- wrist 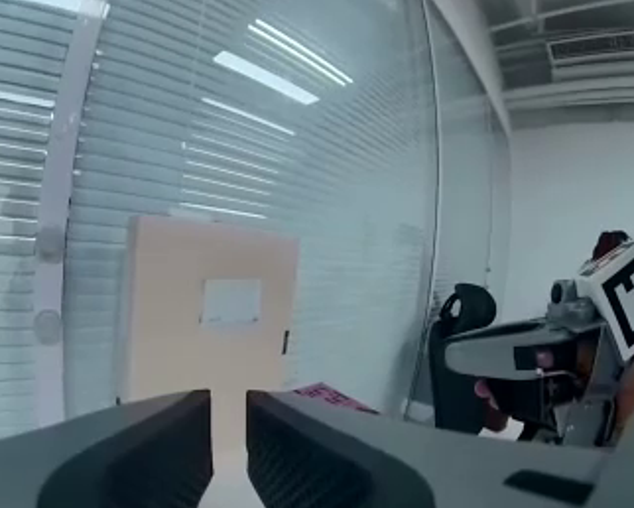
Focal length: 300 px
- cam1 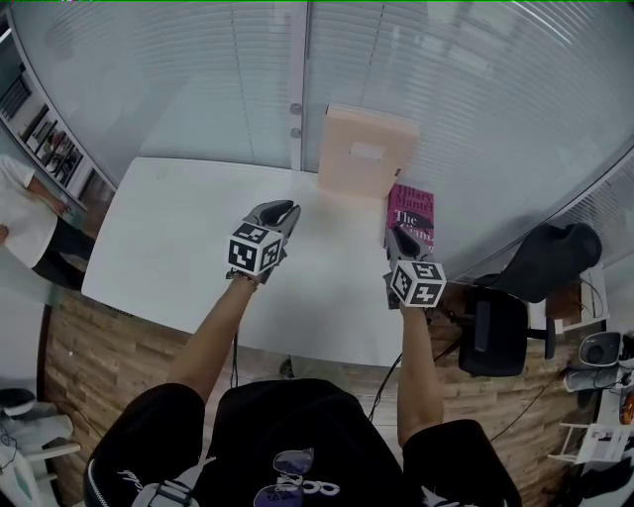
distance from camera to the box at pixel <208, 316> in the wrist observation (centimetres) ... 32.9
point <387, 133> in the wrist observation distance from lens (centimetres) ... 82.0
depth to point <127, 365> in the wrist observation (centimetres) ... 26.4
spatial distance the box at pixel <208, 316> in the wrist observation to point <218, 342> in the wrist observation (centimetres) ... 3.9
